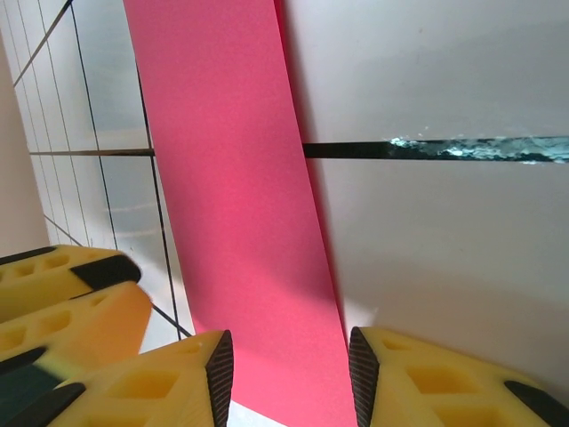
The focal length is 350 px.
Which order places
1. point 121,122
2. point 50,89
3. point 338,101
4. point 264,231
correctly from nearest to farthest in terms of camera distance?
1. point 338,101
2. point 264,231
3. point 121,122
4. point 50,89

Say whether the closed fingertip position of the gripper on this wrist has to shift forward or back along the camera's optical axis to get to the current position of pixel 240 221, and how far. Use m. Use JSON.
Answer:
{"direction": "forward", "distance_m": 0.031}

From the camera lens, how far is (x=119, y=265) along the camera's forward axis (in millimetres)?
151

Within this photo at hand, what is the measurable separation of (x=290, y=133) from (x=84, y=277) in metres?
0.108

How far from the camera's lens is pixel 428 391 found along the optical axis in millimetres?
71

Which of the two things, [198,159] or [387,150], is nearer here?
[387,150]

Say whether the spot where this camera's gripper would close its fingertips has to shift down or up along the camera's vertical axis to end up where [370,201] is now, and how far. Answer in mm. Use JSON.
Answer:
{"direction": "up", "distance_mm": 38}

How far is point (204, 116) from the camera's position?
12.9cm

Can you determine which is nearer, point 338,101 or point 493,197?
point 493,197

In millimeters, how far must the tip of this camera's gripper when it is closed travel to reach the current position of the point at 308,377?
30

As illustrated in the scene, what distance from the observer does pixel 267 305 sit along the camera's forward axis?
0.123 metres

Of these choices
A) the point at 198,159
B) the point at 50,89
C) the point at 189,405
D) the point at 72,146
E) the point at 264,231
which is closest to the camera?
the point at 189,405

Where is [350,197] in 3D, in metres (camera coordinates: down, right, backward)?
(-0.005, 0.017, -0.090)

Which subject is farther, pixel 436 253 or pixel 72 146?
pixel 72 146

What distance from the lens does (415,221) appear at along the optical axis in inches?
3.04

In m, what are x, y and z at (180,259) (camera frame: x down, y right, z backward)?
(0.020, -0.050, -0.170)

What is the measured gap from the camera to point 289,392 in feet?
0.412

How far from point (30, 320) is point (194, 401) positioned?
0.085 m

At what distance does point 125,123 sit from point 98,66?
0.160 feet

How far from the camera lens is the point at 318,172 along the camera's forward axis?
0.096 m

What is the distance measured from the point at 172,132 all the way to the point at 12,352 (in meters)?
0.096

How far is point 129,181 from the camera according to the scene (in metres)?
0.216

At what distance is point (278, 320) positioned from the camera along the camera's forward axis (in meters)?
0.120

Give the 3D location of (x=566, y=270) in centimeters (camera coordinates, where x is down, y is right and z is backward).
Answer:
(0.9, 4.7, -5.8)

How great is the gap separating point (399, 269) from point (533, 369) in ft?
0.102

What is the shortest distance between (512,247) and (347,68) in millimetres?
52

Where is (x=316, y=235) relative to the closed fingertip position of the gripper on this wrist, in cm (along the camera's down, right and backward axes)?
(-2.9, 0.7, -0.7)
